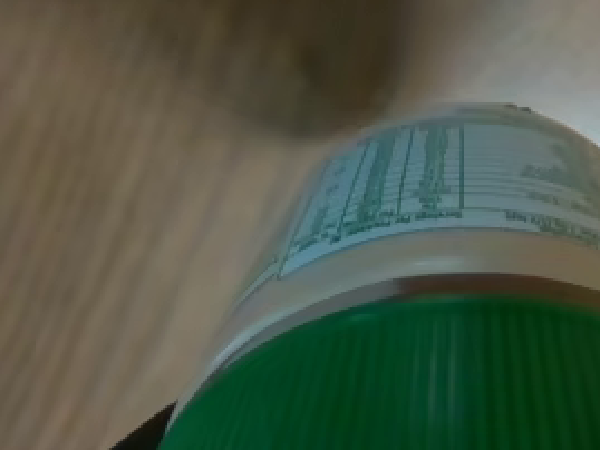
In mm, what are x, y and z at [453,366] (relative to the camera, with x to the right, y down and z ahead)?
(13, 12, 61)

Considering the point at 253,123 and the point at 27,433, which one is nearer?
the point at 253,123

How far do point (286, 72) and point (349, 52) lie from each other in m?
0.016

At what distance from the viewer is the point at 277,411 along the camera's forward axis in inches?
2.57

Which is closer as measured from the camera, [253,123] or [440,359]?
[440,359]

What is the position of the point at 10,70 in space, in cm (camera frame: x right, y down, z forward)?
(-6.6, -3.6, 18.4)

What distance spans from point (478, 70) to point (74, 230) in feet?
0.360

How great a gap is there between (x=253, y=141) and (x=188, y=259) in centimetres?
3.7

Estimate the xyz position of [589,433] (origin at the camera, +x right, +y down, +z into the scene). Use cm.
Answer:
(2.3, 1.7, 5.5)

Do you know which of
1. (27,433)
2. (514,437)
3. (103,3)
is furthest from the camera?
(27,433)

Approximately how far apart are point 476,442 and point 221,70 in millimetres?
140

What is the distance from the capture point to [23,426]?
22.3 centimetres

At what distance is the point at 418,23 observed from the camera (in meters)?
0.172

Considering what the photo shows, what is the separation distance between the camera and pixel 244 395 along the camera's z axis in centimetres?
7.0

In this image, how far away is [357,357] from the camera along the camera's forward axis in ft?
0.216

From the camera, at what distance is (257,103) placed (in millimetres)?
183

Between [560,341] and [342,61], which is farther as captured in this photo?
[342,61]

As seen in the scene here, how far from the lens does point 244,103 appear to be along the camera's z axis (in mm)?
183

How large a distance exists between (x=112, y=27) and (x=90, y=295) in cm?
7.0

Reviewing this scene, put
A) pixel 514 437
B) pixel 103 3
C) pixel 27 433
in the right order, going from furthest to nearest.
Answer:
1. pixel 27 433
2. pixel 103 3
3. pixel 514 437

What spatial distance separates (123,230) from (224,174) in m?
0.030

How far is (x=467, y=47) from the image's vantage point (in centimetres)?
17.3

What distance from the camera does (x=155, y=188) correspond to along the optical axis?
19.3 centimetres
